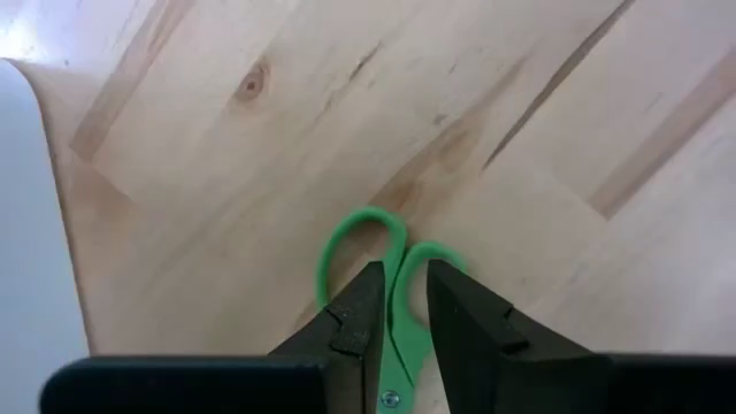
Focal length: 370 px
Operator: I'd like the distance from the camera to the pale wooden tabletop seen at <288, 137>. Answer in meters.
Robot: 0.137 m
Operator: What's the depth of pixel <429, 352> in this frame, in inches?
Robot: 5.5 in
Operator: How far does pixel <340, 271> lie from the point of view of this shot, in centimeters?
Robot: 14.1 cm
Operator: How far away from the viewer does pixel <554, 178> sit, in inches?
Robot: 5.0 in
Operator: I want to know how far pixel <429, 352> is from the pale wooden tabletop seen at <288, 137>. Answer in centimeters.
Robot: 9.6 cm
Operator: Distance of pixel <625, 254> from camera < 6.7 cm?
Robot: No
